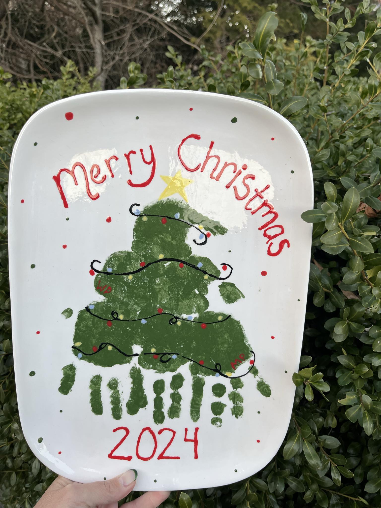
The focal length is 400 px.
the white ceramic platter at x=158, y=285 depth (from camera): 38.3 centimeters.
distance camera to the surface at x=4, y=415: 42.1 centimeters.
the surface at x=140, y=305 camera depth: 38.3 centimeters.
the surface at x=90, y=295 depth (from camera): 38.2 centimeters.
